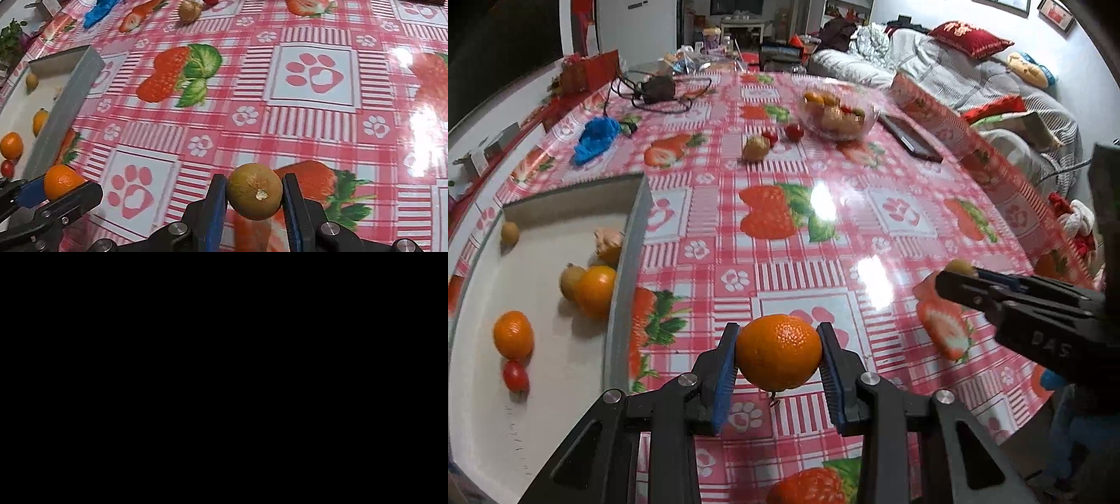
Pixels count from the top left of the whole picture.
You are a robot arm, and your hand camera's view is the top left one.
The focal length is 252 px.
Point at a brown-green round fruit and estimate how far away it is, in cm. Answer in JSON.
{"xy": [253, 191], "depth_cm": 10.1}
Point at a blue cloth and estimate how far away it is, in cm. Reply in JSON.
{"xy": [104, 0], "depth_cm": 37.9}
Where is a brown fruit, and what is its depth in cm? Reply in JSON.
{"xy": [190, 10], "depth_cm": 26.6}
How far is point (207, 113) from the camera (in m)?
0.197
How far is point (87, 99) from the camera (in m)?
0.247
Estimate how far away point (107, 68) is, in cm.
26.9
